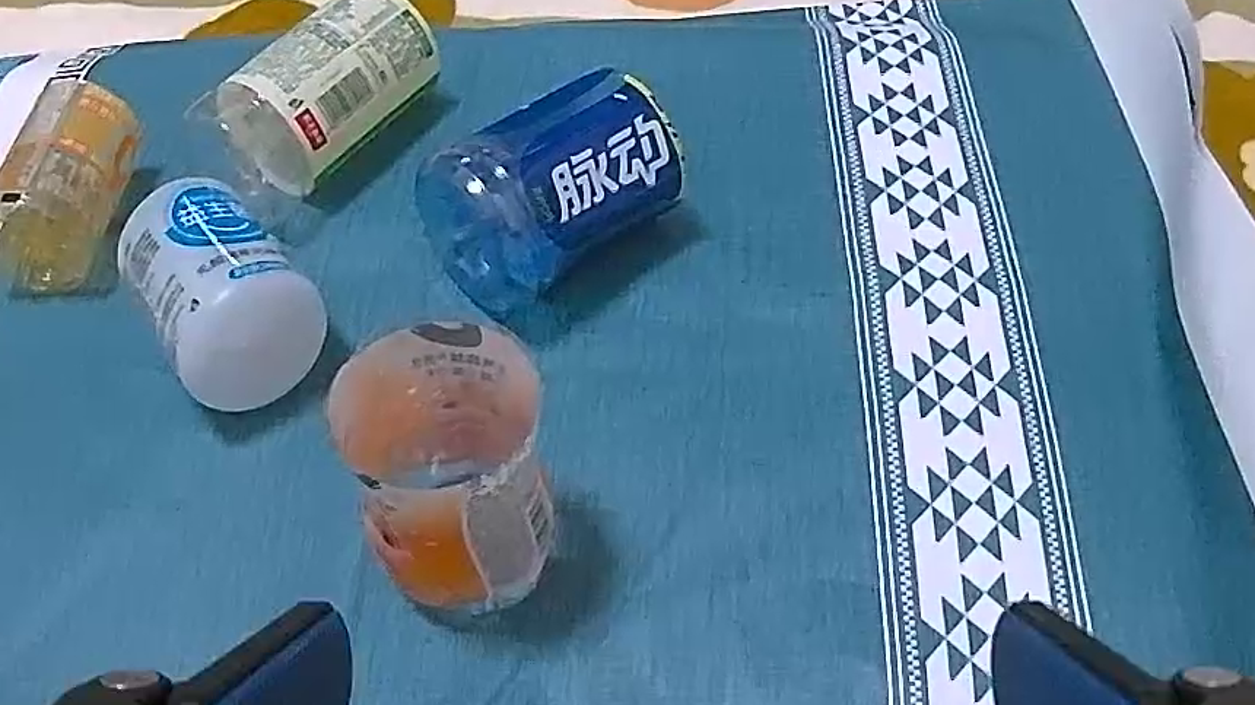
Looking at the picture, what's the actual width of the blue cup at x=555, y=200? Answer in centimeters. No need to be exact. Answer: Looks like 6 cm.
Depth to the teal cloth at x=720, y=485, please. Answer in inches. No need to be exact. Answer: Close to 15 in.
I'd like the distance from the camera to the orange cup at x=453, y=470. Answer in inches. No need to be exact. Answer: I'd say 11 in.
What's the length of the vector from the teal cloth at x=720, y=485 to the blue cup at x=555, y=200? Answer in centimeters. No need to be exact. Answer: 11 cm
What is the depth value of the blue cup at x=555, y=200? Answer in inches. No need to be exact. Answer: Somewhere near 15 in.
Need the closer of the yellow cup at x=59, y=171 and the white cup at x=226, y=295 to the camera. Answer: The white cup is nearer.
